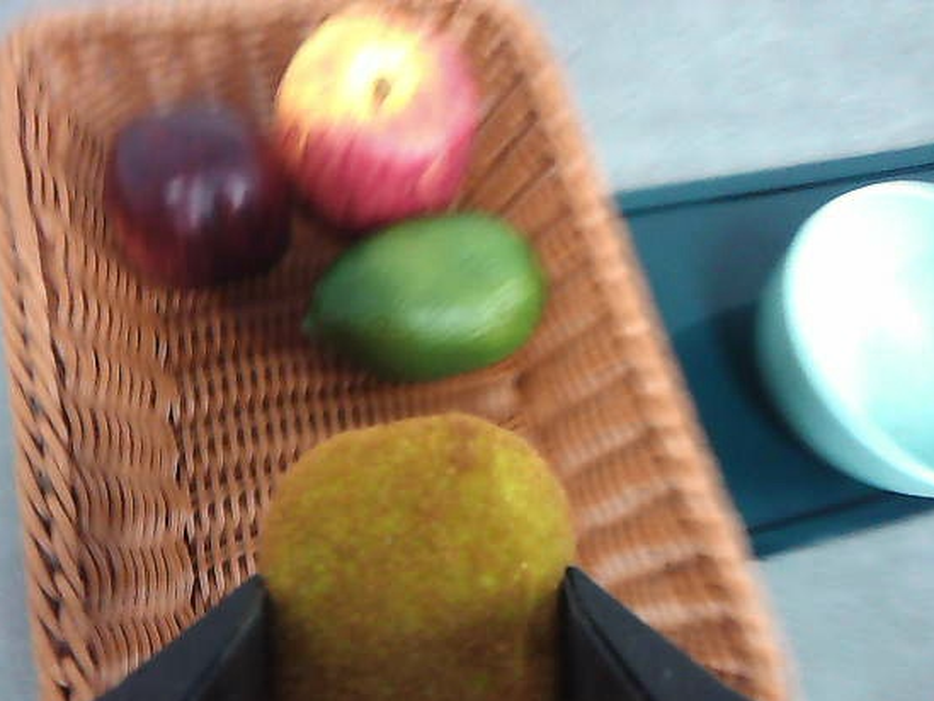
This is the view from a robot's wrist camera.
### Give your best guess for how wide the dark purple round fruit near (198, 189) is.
56 millimetres

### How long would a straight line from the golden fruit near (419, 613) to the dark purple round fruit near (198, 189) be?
184 millimetres

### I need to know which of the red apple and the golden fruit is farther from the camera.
the red apple

